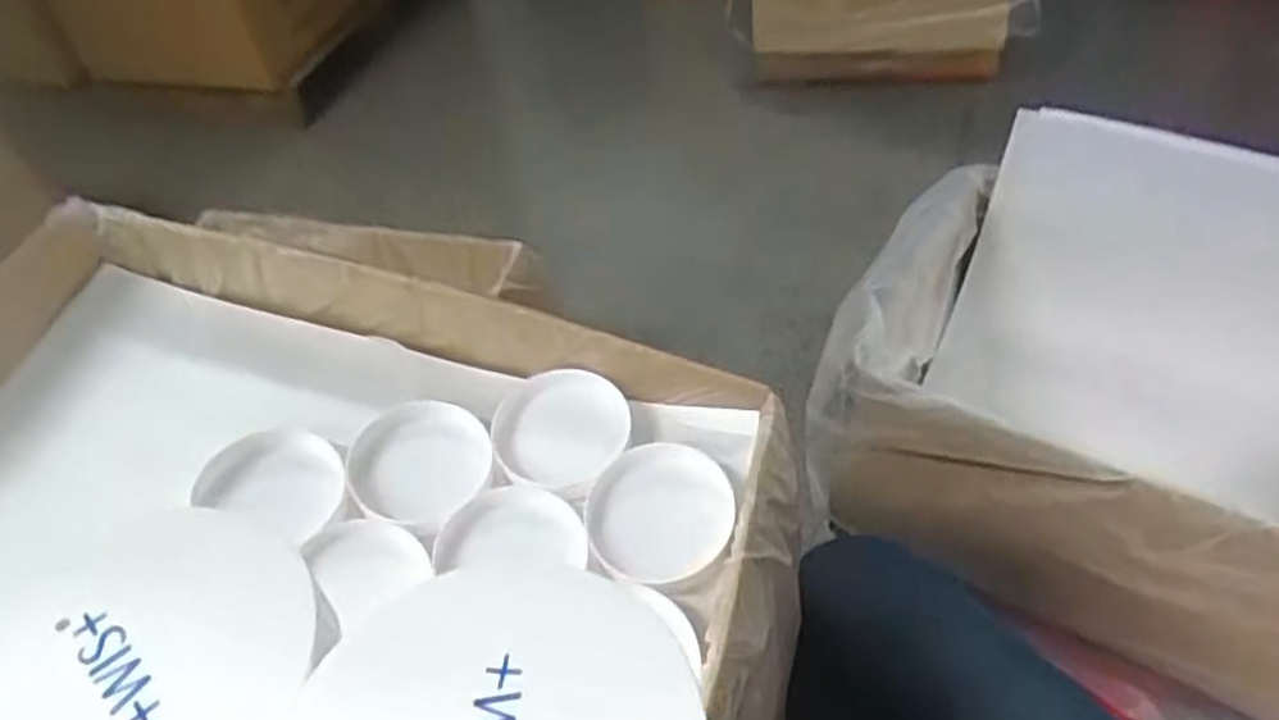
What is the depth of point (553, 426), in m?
0.51
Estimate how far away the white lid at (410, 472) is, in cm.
50.3
